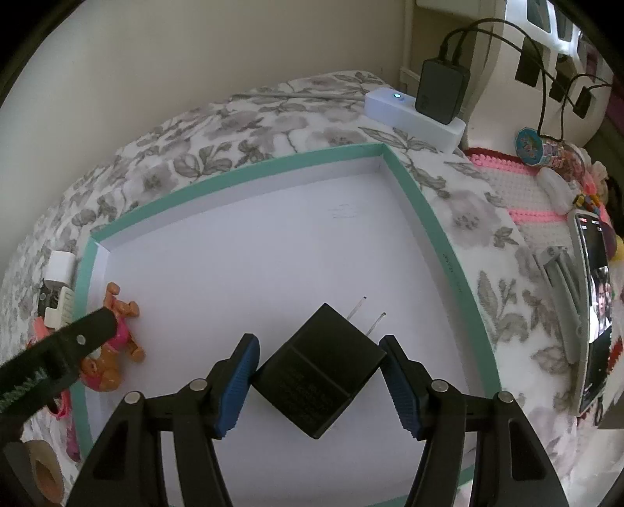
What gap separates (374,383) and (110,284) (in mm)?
201

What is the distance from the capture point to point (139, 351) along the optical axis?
0.128m

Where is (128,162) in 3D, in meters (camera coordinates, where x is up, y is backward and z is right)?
(0.174, -0.256, -0.291)

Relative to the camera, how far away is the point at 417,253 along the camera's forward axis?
15.3 cm

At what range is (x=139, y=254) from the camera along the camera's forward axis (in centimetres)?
17.3

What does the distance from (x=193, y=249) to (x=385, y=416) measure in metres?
0.176

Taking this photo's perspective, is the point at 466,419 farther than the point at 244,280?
No

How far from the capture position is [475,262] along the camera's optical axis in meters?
0.149

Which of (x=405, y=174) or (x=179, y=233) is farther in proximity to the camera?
(x=179, y=233)

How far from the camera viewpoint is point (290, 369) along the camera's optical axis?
0.096m

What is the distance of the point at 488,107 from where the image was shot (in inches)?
6.62

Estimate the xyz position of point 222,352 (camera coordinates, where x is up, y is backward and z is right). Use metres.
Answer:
(-0.048, -0.135, -0.058)

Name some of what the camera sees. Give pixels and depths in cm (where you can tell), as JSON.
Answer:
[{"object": "tape roll", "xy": [43, 471]}, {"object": "black charger", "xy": [441, 91], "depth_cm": 15.3}, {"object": "black plug adapter", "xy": [319, 370], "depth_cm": 9.5}, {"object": "phone", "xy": [593, 312]}]

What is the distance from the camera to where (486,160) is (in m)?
0.208

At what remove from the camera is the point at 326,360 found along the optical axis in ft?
0.319

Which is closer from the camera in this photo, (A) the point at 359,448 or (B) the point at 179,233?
(A) the point at 359,448

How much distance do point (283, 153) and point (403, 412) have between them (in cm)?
22.5

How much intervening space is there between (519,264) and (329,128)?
22.8cm
